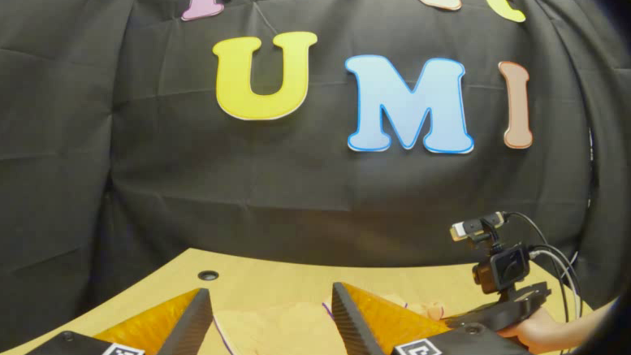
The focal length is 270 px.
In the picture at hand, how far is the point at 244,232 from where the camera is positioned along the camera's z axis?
2.542ft

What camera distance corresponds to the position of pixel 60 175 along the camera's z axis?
58.9cm

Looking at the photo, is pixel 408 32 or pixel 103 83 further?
pixel 103 83

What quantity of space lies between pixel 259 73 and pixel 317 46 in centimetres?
20.7

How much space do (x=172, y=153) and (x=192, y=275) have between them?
474 mm

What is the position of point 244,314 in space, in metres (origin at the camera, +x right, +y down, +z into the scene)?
(-0.136, 0.329, 0.460)

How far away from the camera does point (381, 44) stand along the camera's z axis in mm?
687

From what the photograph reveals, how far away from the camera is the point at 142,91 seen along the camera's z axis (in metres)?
0.799

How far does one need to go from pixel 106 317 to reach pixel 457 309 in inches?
29.76

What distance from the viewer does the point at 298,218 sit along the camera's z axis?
2.469 ft

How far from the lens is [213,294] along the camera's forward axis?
0.525 metres

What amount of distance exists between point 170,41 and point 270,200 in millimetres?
804

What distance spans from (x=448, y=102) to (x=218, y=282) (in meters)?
0.856

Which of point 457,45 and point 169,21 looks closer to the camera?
point 457,45

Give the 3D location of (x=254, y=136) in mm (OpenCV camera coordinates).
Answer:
(-180, -139, 753)

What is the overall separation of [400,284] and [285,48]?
84.6 cm

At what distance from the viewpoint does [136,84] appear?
0.802 m

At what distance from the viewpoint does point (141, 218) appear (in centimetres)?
82.6

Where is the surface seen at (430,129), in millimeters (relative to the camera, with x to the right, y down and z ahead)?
(338, -152, 690)

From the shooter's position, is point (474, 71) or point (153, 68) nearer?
point (474, 71)

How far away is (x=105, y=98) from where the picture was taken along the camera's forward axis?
0.791 metres
